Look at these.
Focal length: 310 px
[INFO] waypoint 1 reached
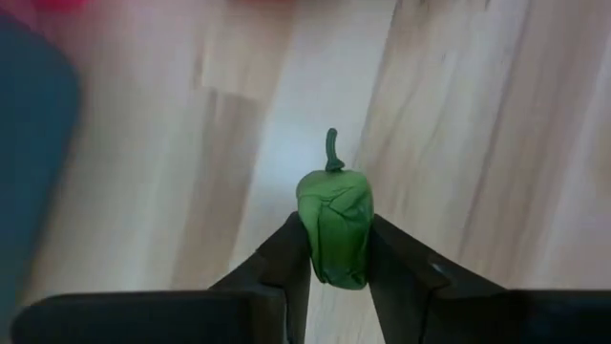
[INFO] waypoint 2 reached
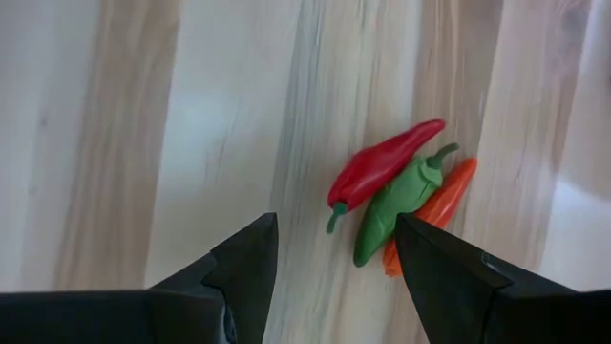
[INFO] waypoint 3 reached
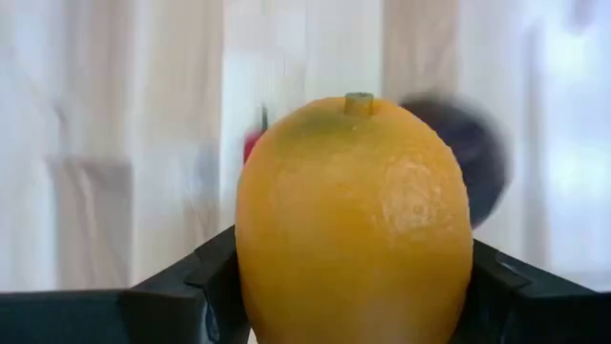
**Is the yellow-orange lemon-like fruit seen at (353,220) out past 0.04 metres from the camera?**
yep

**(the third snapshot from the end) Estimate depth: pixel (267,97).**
0.147 metres

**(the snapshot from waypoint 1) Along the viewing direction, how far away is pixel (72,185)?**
0.158 metres

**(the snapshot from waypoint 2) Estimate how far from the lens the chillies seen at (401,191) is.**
0.122 metres

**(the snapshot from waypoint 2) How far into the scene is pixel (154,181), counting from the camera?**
0.118 metres

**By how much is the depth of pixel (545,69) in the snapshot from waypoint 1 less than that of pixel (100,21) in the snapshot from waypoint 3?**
0.024 metres

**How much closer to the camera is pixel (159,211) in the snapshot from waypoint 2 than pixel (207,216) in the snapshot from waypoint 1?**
0.033 metres

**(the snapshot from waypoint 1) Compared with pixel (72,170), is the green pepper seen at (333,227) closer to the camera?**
yep

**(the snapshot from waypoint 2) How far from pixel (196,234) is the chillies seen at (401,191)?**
0.083 metres

